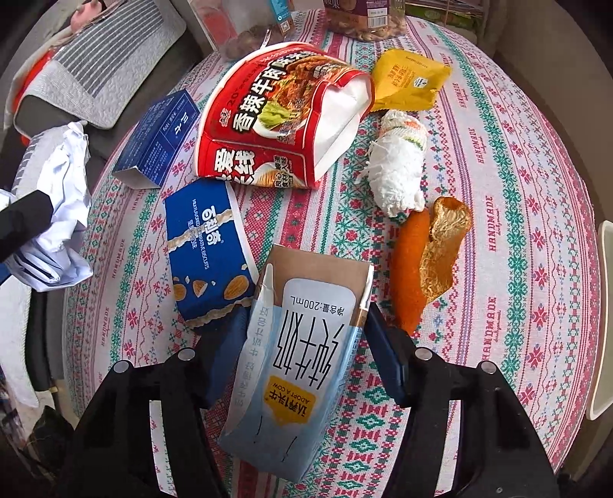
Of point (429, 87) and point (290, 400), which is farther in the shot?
point (429, 87)

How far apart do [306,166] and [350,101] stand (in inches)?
1.94

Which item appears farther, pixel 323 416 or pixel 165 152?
pixel 165 152

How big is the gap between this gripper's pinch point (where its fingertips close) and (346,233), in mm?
55

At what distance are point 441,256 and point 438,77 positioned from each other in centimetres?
18.7

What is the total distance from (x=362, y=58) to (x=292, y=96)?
0.171 meters

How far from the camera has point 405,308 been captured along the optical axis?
0.376ft

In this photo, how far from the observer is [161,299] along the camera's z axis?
0.155m

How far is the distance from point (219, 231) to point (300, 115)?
0.085 m

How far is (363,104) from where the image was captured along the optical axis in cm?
13.5

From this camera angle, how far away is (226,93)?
0.126m

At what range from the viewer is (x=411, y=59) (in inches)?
6.72

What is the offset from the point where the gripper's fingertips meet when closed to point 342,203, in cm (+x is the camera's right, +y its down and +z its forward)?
(2.2, -6.7, 2.3)

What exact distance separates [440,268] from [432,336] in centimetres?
4.0

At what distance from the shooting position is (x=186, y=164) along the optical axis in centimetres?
19.1

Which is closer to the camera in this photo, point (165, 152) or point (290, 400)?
point (290, 400)

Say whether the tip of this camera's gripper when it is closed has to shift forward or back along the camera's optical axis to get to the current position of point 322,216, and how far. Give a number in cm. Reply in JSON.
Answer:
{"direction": "forward", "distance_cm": 2.3}

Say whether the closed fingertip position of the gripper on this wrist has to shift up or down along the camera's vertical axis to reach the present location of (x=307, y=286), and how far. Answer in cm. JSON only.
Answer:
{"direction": "up", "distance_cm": 2.1}

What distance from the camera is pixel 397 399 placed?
0.065 metres

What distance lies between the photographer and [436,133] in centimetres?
15.4

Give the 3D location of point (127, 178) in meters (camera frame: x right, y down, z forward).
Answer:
(-0.173, -0.069, 0.171)

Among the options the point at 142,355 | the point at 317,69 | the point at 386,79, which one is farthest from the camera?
the point at 386,79

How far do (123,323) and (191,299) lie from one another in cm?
10.4

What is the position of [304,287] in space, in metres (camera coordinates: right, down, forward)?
(-0.001, 0.017, 0.104)

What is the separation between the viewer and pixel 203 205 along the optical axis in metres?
0.150

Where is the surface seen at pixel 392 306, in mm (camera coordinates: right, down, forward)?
(49, 32, 127)

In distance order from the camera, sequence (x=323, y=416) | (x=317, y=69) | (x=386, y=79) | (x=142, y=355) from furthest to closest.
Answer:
(x=386, y=79)
(x=142, y=355)
(x=317, y=69)
(x=323, y=416)
